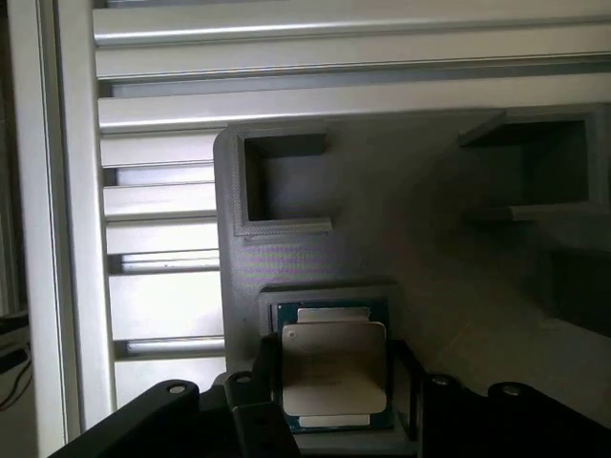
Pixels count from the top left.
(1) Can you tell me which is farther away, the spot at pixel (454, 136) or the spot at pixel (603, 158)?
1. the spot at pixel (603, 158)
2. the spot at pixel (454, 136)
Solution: 2.
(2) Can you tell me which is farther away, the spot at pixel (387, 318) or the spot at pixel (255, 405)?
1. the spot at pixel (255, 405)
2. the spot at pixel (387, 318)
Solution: 2.
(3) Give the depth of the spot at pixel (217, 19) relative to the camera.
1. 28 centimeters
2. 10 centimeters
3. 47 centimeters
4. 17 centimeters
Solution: 4.
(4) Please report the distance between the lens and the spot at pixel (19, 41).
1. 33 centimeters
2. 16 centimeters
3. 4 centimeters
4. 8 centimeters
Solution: 2.
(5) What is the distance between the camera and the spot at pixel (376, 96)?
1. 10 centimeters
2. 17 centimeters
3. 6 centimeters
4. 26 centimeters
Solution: 2.
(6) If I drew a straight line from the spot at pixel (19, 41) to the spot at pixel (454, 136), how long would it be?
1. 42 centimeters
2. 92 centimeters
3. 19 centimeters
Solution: 3.
